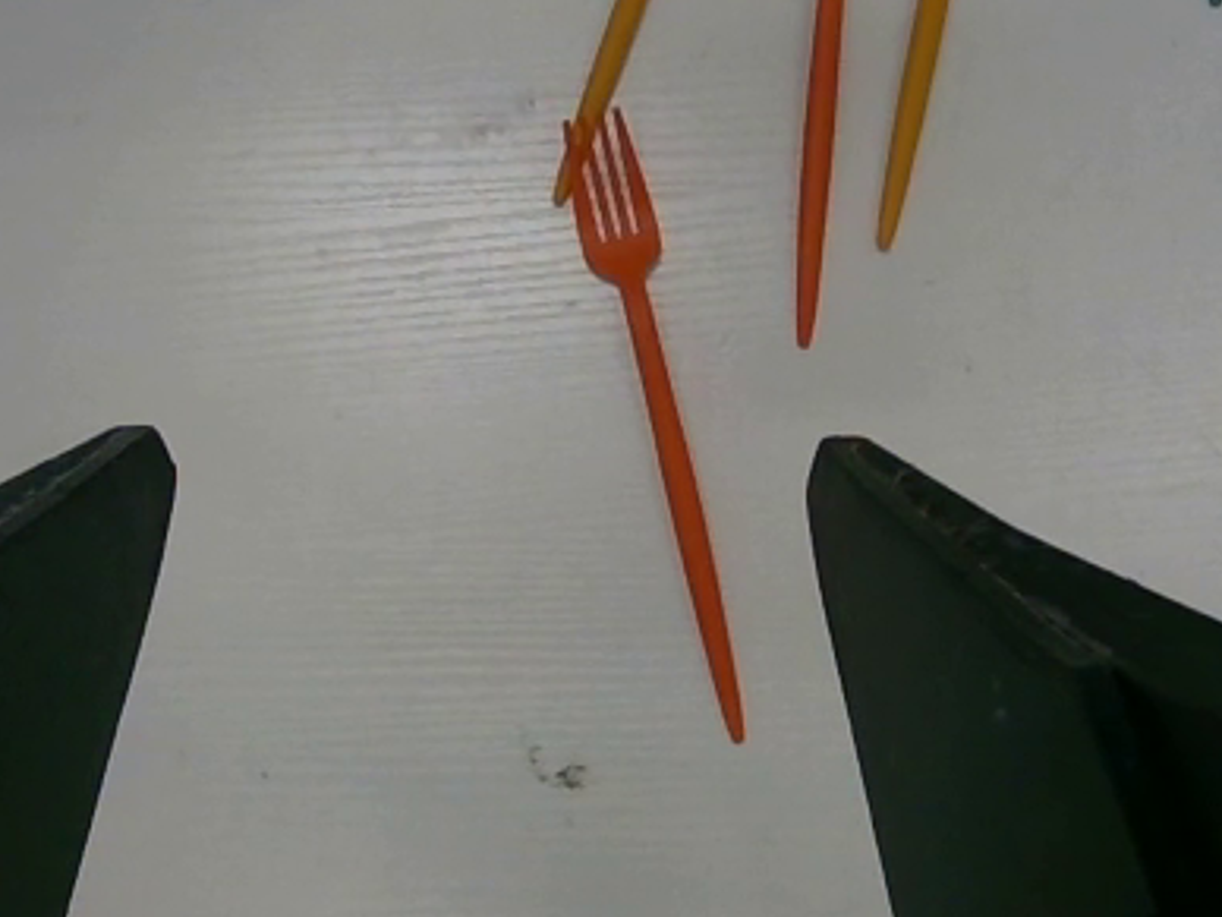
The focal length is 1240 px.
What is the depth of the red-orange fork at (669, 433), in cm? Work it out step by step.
Real size ~ 17.3 cm
Edge pixels: (595, 135), (746, 737)
Size in the image = sqrt((746 - 595)**2 + (737 - 135)**2) = 621 px
Distance from the camera = focal length * real size / size in the image = 1240 * 17.3 / 621 = 34.5 cm
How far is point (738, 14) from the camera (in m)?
0.367
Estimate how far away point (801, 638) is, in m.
0.330
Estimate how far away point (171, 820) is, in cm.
33.6
